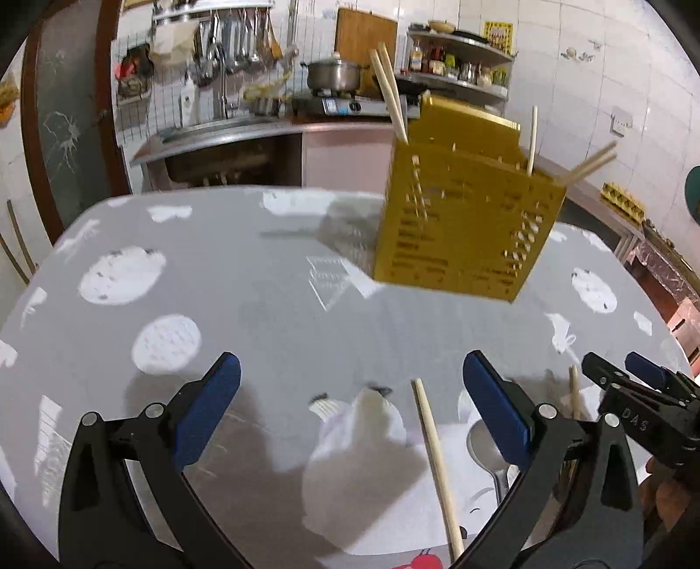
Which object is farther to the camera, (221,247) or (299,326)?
(221,247)

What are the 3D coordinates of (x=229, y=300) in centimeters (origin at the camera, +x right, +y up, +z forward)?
(-10.1, -1.8, 21.0)

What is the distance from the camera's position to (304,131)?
2.831 feet

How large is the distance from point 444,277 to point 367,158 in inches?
41.39

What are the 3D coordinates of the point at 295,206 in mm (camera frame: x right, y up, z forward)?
(-69, 92, 330)

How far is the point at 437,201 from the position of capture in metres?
0.192

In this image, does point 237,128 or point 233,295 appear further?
point 237,128

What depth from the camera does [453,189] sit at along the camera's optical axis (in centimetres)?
18.3

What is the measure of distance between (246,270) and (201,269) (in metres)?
0.049

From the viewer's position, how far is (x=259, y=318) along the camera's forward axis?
0.201m

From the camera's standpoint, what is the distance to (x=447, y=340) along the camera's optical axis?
0.201 metres

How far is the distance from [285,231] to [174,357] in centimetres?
17.7

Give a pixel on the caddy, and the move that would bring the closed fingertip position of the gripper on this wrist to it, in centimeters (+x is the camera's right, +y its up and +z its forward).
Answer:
(467, 218), offset (9.3, 8.2, 6.6)

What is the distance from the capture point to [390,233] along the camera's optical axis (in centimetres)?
21.7

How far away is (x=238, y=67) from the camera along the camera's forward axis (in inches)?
34.91

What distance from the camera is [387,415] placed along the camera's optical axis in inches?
6.05

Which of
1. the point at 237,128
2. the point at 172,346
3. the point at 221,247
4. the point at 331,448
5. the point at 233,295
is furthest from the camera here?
the point at 237,128

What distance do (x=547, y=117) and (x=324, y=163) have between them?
149.4cm
